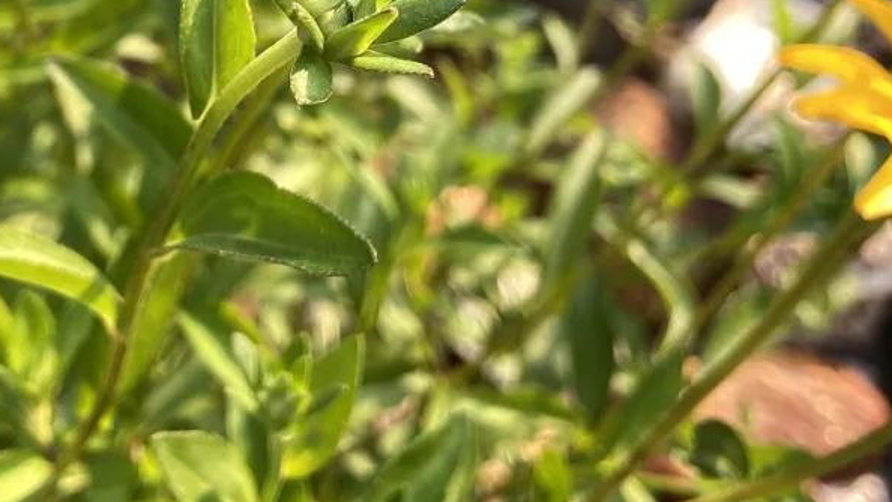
Going straight from the brown stone near (x=798, y=403) to the green leaf near (x=216, y=2) covers 14.6 in.
The yellow petal near (x=850, y=71) and the white rock near (x=744, y=59) sit about 16.0 in from each other.
The Euclidean distance from the spot at (x=265, y=244) to the spot at (x=560, y=295) measures 4.4 in.
Along the camera's viewing axis, the yellow petal near (x=850, y=71) is 10.7 in out.
The spot at (x=560, y=295) is at a depth of 13.7 in.
The z-distance from the camera to the white rock near (x=744, y=59) is 26.4 in.
From the viewpoint of this photo, the brown stone near (x=798, y=403) is 21.7 in away.
As the crow flies, the spot at (x=215, y=20) to the spot at (x=739, y=59) is 17.9 in.
